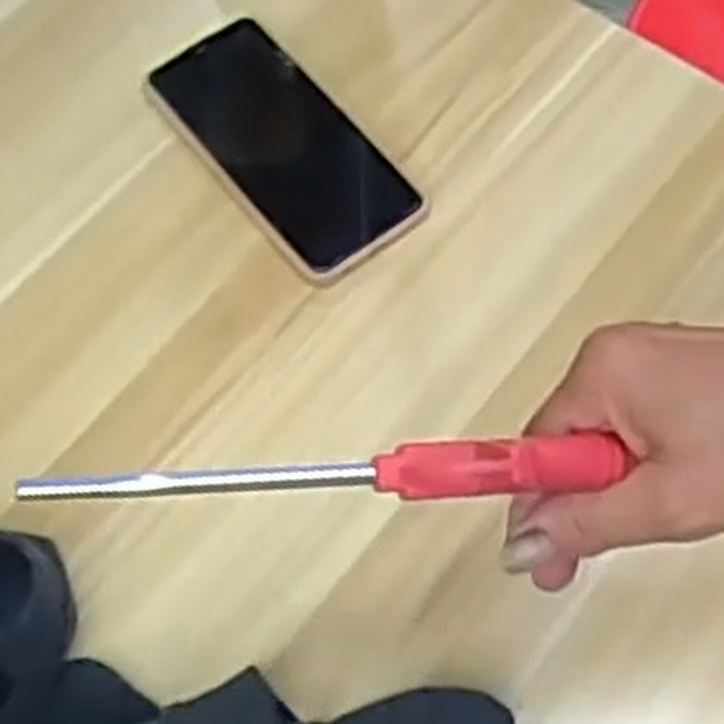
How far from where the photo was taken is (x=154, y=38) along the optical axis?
686mm

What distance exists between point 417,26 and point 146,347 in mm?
244

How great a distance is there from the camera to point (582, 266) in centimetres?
63.6

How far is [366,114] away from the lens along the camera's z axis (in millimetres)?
663

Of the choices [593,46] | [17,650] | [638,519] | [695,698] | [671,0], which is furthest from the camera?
[671,0]

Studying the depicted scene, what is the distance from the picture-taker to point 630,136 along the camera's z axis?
2.163 ft

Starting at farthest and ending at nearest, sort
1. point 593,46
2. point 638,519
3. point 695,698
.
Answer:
point 593,46 > point 695,698 > point 638,519

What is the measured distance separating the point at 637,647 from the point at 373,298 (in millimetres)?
206

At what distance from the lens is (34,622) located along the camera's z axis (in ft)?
1.639

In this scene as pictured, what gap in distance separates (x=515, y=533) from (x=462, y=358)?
23.4cm

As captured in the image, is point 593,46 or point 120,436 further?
point 593,46

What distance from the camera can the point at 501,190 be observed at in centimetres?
64.4

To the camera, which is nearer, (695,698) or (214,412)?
(695,698)

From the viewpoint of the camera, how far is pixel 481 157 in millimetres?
653

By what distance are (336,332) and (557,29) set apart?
221 mm

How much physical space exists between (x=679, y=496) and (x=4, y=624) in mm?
270

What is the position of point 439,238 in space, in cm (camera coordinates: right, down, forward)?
(3.9, -6.2, 62.9)

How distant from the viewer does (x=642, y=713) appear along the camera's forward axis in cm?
55.4

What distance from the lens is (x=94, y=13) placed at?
26.85 inches

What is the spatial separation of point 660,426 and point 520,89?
348mm

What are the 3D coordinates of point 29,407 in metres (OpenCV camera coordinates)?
(-0.162, 0.022, 0.614)

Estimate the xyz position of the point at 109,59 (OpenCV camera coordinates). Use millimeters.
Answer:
(-139, -166, 678)

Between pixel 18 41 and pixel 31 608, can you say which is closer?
pixel 31 608
